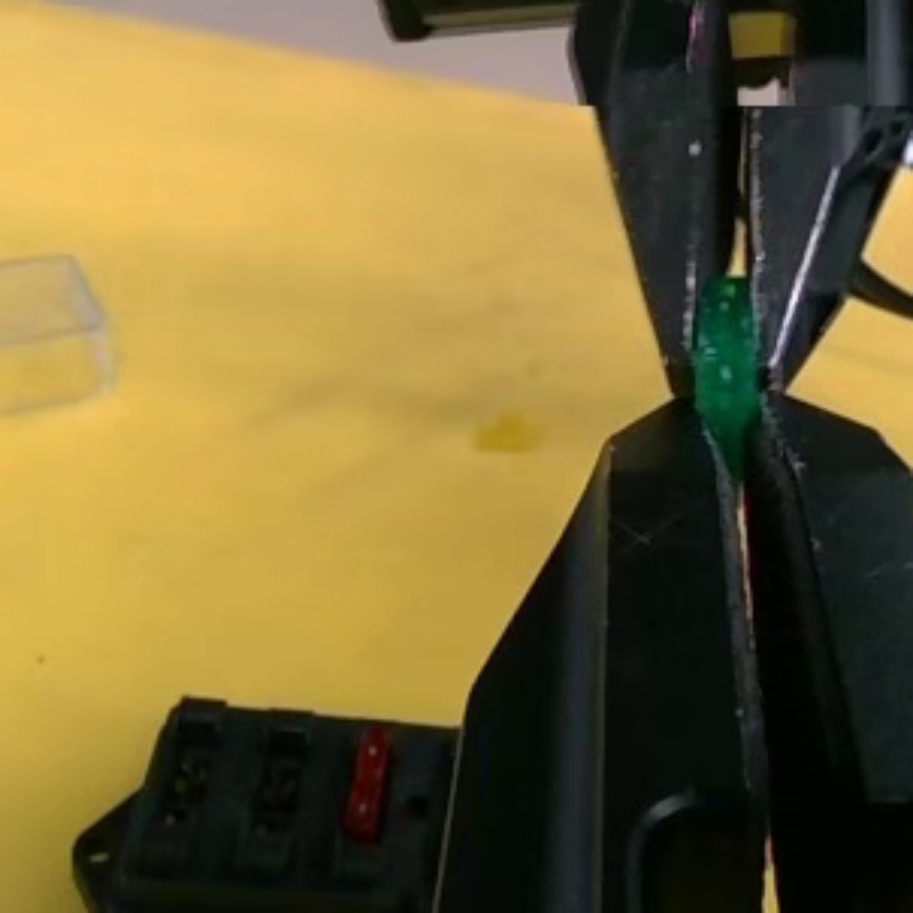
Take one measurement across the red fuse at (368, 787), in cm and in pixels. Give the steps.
Physical span: about 2.1 cm
Opposite edges: (360, 842), (379, 725)
Apparent span = sqrt((379 - 360)^2 + (842 - 725)^2) = 119 px
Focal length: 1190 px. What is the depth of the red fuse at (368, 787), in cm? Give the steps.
Depth = focal length * physical span / apparent span = 1190 * 2.1 / 119 = 21.0 cm
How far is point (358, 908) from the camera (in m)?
0.185
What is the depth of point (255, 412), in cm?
30.8
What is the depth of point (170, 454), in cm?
29.1
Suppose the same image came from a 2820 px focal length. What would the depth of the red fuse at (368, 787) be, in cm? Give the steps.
Depth = focal length * physical span / apparent span = 2820 * 2.1 / 119 = 49.8 cm
